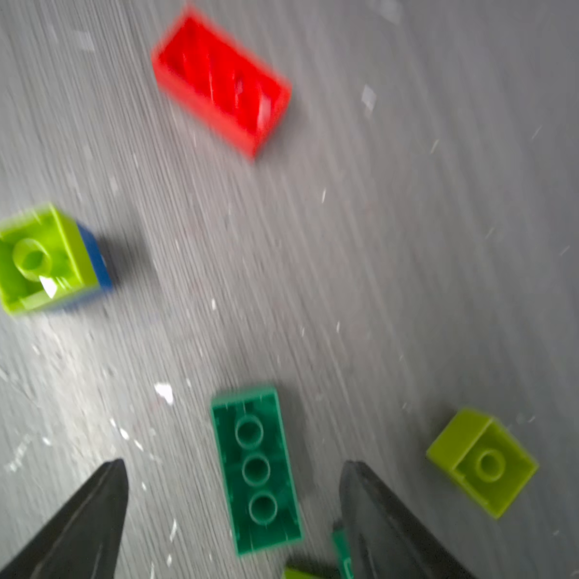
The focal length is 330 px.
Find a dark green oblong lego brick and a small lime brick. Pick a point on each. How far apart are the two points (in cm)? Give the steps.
Dark green oblong lego brick: at (265, 517), depth ≈ 14.7 cm
Small lime brick: at (474, 451), depth ≈ 15.7 cm
Gap across the image ≈ 10.5 cm
Depth gap = 15.7 - 14.7 = 1.0 cm
Total distance = √(gap across the image² + depth gap²) = √(10.5² + 1.0²) = 10.5 cm
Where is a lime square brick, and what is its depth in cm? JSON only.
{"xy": [46, 266], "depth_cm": 13.1}
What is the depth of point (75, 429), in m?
0.165
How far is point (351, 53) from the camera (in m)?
0.185
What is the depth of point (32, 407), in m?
0.165
